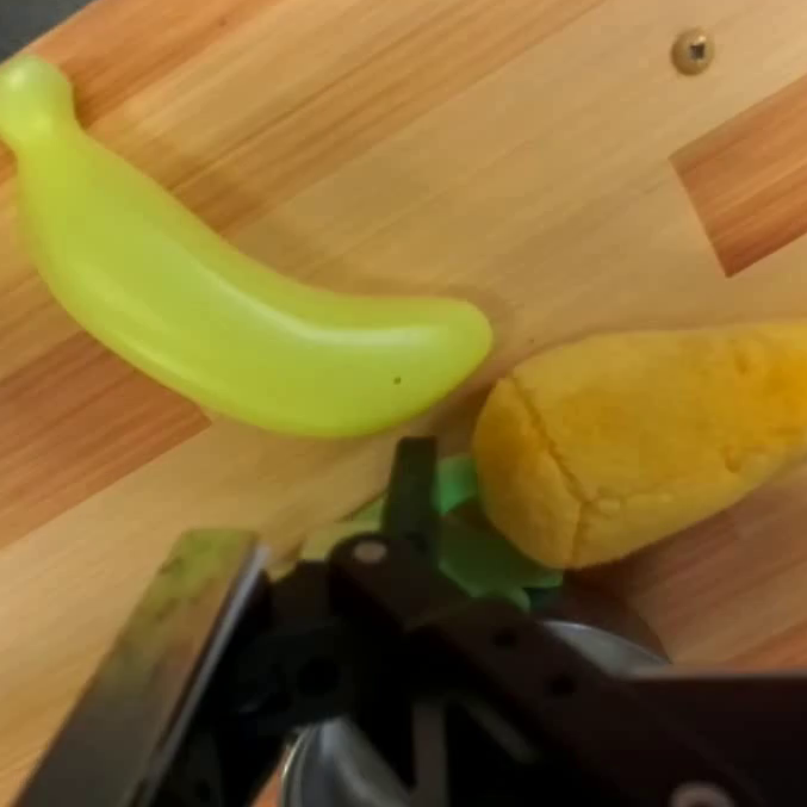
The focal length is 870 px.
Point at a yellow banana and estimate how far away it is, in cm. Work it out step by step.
Pixel: (243, 317)
Edges: (16, 172), (429, 408)
Apparent size = √((429 − 16)² + (408 − 172)²) = 476 px
Actual size ≈ 8.4 cm
Depth = focal length × actual size ÷ apparent size = 870 × 8.4 ÷ 476 = 15.4 cm
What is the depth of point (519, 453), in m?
0.167
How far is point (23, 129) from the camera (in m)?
0.151
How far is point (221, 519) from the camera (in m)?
0.198
